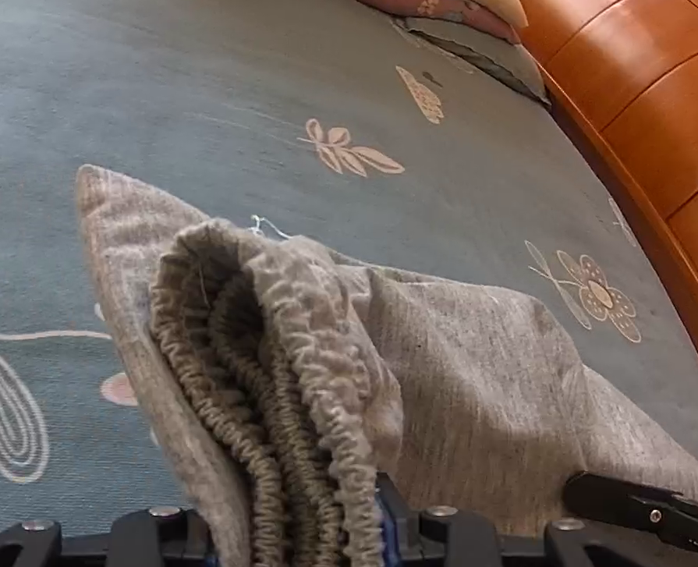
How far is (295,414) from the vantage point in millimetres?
111

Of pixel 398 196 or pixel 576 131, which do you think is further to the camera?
pixel 576 131

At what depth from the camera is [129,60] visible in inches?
18.33

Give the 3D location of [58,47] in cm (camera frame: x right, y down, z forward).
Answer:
(-23.8, -20.5, 41.8)

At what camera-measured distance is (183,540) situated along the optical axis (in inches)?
3.76

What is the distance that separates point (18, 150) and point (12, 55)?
121mm

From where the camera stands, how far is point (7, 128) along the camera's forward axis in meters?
0.335

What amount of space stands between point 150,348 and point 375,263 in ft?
1.230

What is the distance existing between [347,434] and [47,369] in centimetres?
21.2

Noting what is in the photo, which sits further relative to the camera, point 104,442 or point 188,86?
point 188,86

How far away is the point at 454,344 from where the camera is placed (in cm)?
19.7

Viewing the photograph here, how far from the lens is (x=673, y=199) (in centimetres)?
97.8

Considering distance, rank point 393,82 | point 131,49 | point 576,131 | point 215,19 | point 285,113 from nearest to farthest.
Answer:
point 131,49 → point 285,113 → point 215,19 → point 393,82 → point 576,131

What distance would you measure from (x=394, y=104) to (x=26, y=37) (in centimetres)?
44.4

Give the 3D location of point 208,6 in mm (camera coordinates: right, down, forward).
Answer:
(-159, -333, 623)

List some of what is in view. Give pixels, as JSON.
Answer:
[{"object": "bunched elastic waistband", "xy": [281, 384]}]

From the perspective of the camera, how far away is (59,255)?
303mm

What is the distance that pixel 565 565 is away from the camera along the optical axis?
0.078 metres
